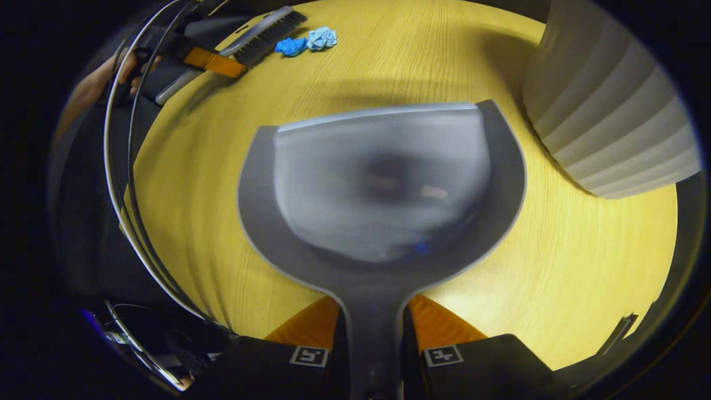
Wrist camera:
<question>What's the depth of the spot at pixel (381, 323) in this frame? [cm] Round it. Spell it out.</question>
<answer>nine centimetres</answer>
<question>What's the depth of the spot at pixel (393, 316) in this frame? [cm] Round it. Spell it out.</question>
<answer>ten centimetres</answer>
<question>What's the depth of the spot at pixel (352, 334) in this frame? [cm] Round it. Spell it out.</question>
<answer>nine centimetres</answer>
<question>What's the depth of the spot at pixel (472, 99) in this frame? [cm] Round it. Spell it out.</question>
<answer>fifteen centimetres</answer>
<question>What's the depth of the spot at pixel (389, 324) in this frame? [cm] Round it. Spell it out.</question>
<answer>nine centimetres</answer>
